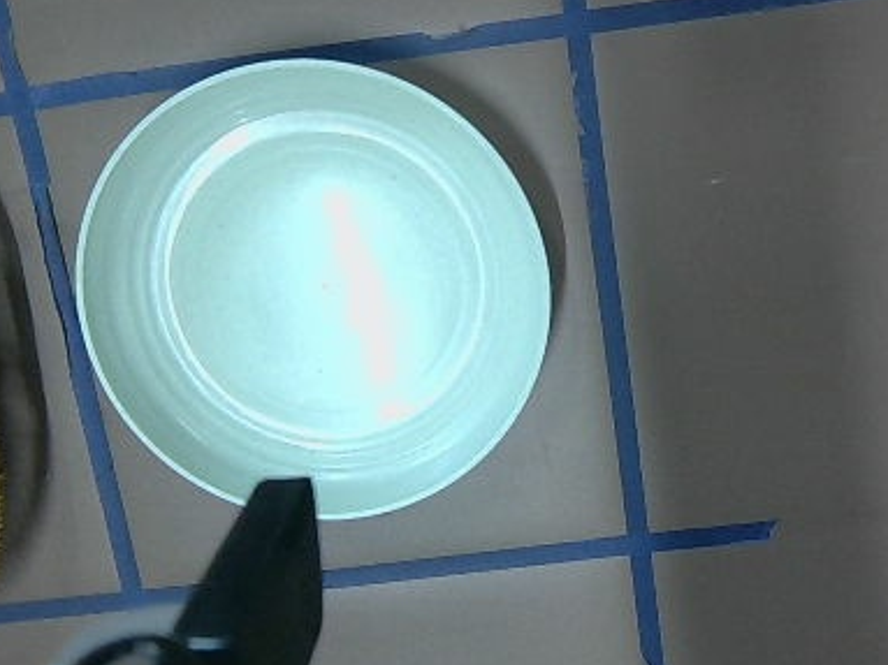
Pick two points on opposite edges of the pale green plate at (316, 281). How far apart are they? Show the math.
Physical size ≈ 19.9 cm
Edge pixels: (77, 243), (549, 332)
Size in pixels = sqrt((549 - 77)^2 + (332 - 243)^2) = 480 px
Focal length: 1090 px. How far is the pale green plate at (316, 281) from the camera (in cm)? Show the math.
Depth = focal length * physical size / size in pixels = 1090 * 19.9 / 480 = 45.2 cm
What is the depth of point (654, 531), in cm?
49.7
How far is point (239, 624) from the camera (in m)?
0.11
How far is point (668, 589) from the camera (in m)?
0.50
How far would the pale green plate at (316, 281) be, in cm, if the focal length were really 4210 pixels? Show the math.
Depth = focal length * physical size / size in pixels = 4210 * 19.9 / 480 = 174.5 cm
